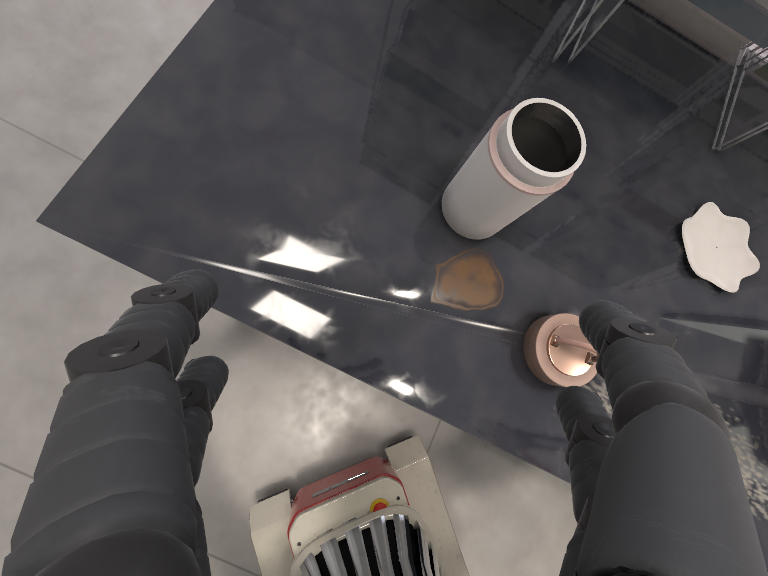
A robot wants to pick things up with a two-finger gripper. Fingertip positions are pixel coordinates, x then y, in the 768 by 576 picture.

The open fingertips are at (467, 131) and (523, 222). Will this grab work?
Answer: No

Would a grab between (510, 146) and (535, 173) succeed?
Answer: No

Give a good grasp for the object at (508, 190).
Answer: [[485, 122], [560, 198]]

